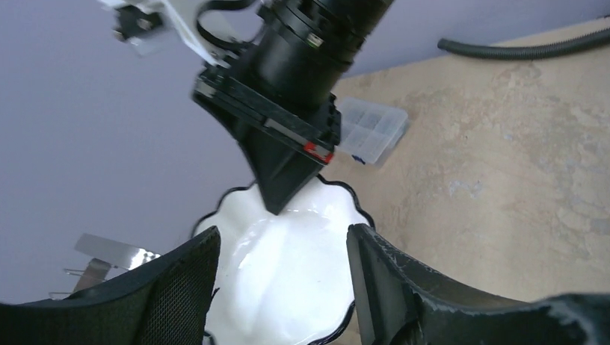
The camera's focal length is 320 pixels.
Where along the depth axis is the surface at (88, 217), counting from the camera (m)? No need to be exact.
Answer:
I'd estimate 0.55 m.
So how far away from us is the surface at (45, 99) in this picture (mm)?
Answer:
Somewhere near 502 mm.
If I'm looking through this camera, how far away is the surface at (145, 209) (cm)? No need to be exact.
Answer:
Its depth is about 62 cm.
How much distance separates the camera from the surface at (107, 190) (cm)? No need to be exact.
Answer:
57 cm from the camera.
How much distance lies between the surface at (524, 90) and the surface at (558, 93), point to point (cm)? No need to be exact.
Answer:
Looks like 5 cm.
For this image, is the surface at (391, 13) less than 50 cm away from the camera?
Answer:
No.
